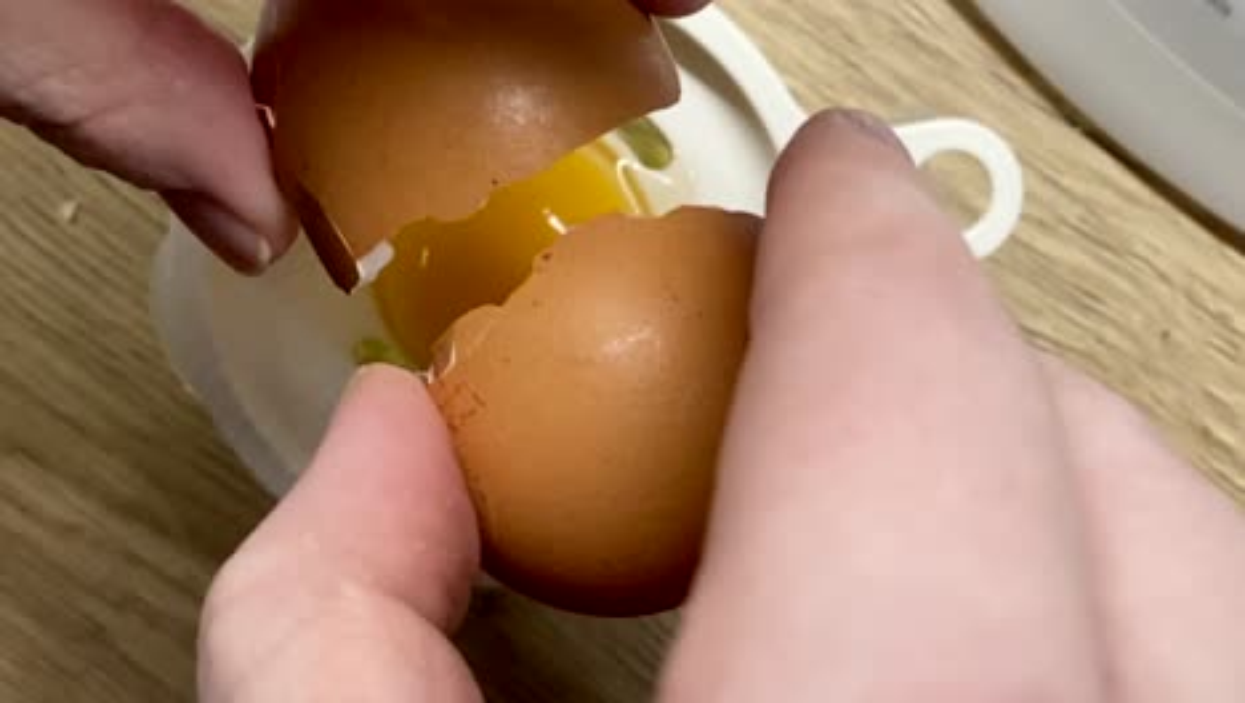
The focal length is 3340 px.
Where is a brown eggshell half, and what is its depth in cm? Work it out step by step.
Position in the image: (602, 406)
Endpoints: (549, 603), (661, 219)
Span in pixels = √((661 − 549)² + (603 − 219)²) = 400 px
True span ≈ 3.9 cm
Depth = focal length × true span / span in pixels = 3340 × 3.9 / 400 = 32.6 cm
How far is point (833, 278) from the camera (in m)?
0.300
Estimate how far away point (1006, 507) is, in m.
0.286
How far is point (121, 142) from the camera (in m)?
0.350
